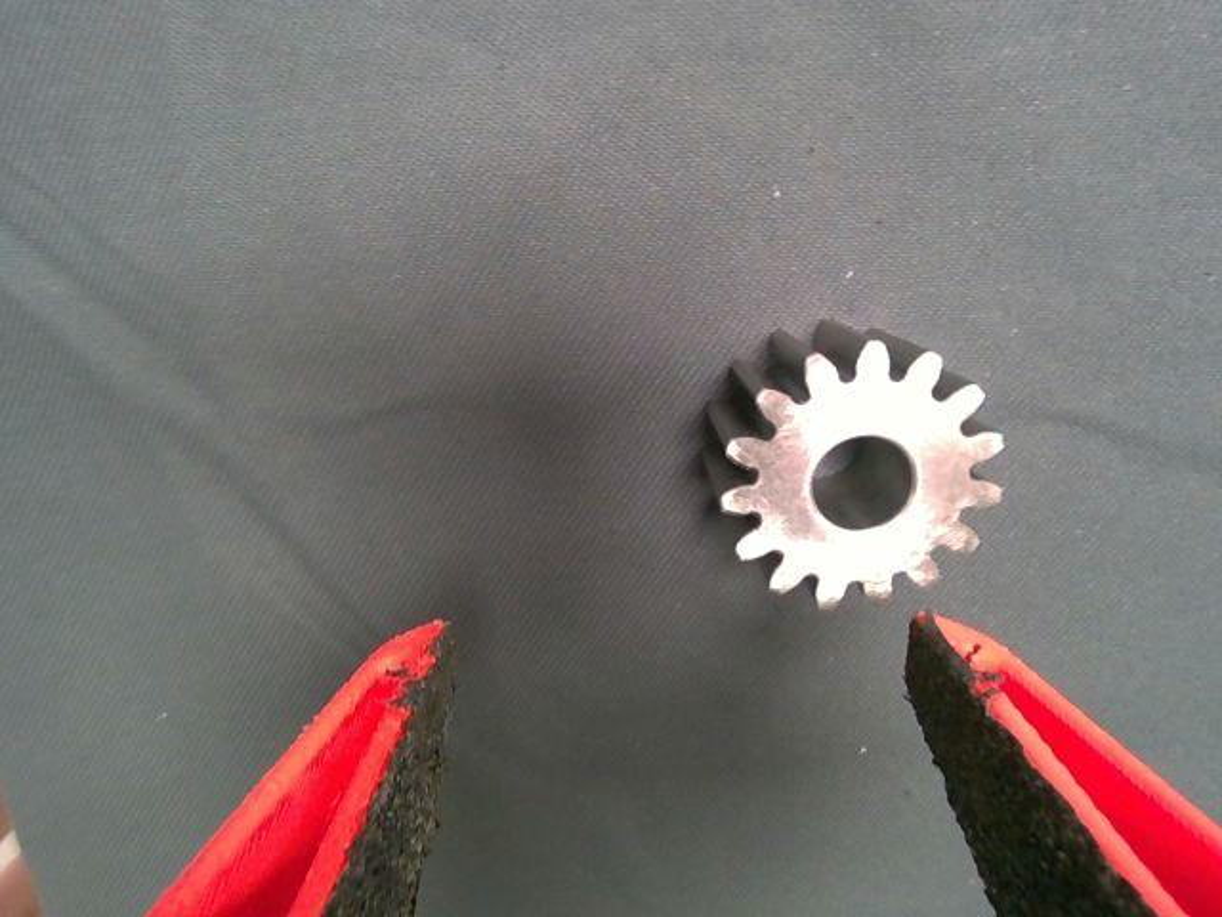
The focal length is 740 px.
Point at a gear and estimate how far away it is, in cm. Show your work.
Position in the image: (863, 486)
Edge pixels: (755, 472), (1000, 446)
Size in pixels = sqrt((1000 - 755)**2 + (472 - 446)**2) = 246 px
True size ~ 3.6 cm
Distance from the camera = focal length * true size / size in pixels = 740 * 3.6 / 246 = 10.8 cm
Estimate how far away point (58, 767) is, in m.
0.153
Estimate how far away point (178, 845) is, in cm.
16.0
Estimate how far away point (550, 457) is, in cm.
13.3
